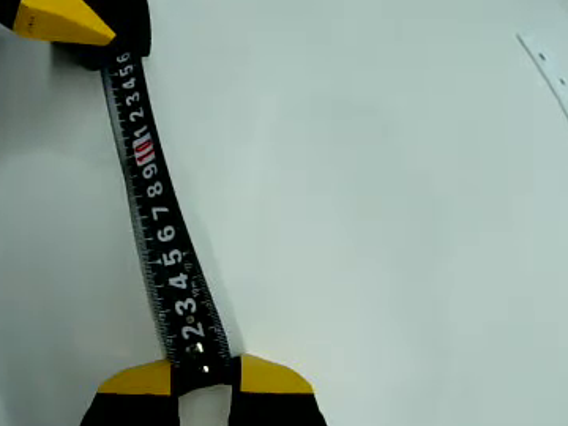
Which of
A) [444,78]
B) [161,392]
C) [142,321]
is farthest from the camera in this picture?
[444,78]

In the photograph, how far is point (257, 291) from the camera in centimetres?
13.8

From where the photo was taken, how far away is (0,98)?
134 mm

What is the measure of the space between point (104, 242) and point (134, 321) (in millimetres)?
37

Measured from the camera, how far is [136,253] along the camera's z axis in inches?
5.18

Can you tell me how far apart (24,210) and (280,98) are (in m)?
0.141

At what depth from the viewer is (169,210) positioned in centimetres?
11.7

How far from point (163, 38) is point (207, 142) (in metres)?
0.075

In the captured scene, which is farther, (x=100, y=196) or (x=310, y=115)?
(x=310, y=115)

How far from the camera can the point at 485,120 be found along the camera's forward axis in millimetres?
198

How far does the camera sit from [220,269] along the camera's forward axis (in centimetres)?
13.7

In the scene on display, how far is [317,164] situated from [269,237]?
0.043m

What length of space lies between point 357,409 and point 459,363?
0.063m

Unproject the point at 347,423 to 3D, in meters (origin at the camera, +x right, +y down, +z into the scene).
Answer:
(0.034, 0.095, 0.130)

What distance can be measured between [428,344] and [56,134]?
0.706 ft

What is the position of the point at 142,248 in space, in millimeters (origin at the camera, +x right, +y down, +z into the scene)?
(-51, 14, 113)

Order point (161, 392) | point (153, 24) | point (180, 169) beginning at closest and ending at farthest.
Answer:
point (161, 392)
point (180, 169)
point (153, 24)

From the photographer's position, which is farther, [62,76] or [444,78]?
[444,78]

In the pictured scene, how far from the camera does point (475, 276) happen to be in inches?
6.44

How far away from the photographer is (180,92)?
156mm

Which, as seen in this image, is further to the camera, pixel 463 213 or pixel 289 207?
pixel 463 213

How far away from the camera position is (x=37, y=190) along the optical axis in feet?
0.418

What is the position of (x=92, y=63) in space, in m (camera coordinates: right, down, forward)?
(-0.101, -0.082, 0.146)
